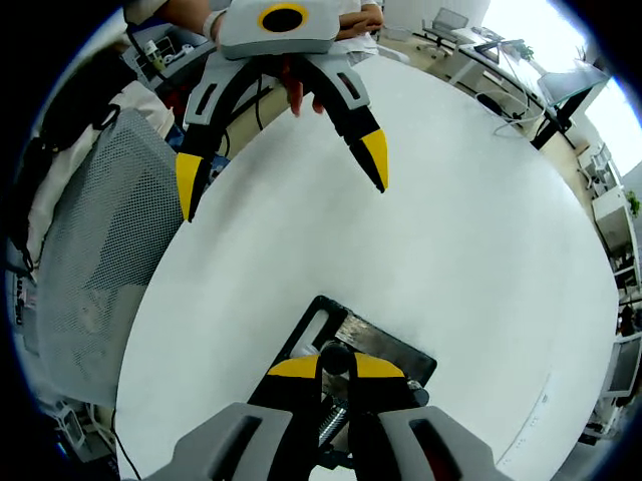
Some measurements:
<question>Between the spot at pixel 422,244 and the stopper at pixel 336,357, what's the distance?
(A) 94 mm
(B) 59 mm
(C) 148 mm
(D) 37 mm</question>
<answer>C</answer>
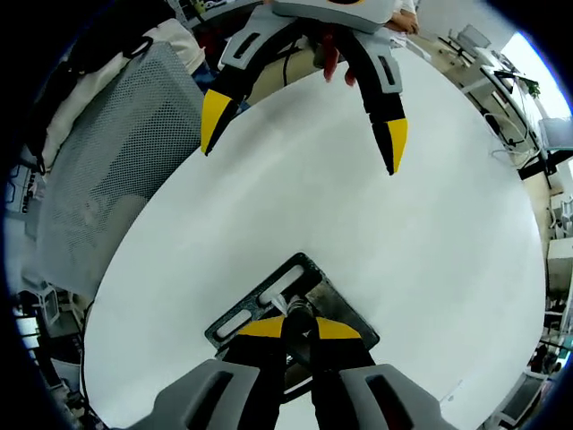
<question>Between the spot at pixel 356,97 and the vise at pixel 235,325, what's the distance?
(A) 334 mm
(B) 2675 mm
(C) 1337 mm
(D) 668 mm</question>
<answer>A</answer>
